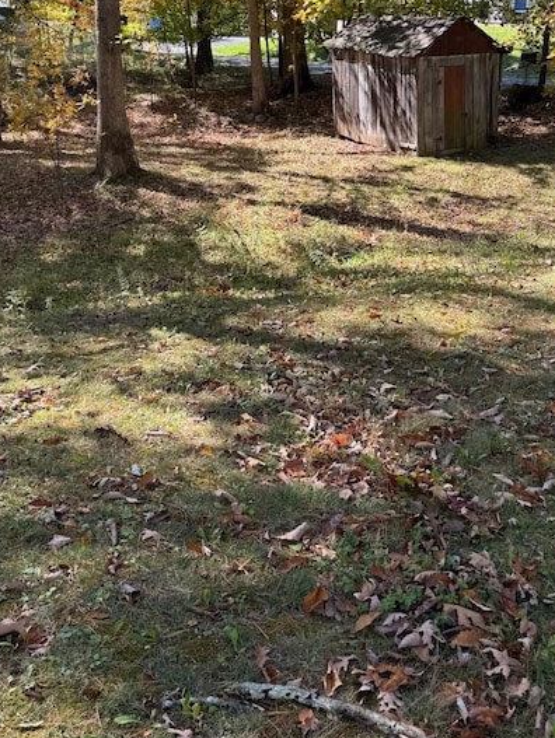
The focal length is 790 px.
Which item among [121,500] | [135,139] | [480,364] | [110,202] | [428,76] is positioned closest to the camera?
[121,500]

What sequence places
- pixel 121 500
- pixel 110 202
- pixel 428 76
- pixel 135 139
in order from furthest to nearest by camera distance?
pixel 135 139 > pixel 428 76 > pixel 110 202 > pixel 121 500

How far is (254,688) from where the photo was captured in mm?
3076

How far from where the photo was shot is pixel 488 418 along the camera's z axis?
5038 millimetres

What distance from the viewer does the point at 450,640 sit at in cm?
324

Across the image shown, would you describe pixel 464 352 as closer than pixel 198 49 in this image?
Yes

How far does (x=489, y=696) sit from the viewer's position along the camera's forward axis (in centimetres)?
298

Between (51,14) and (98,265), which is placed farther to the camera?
(51,14)

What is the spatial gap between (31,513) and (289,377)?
7.38 feet

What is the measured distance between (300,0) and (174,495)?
16.4 metres

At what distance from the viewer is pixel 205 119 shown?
65.7ft

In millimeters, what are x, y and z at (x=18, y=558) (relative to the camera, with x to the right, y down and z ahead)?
(-1201, 873, 3882)

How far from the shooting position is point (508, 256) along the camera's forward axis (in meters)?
9.60

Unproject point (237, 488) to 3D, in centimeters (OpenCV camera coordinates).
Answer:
(-21, 64, 443)

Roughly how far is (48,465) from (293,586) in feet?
5.99

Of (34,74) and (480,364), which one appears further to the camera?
(34,74)

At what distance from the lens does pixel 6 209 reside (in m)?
12.1

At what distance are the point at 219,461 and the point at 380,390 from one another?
1.41m

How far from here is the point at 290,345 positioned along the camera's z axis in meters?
6.58

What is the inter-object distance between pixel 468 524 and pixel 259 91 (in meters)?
18.0

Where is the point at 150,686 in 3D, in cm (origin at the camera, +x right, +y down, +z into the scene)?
(-47, 118, 310)

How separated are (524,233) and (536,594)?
860 cm

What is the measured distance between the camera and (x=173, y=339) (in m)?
6.88
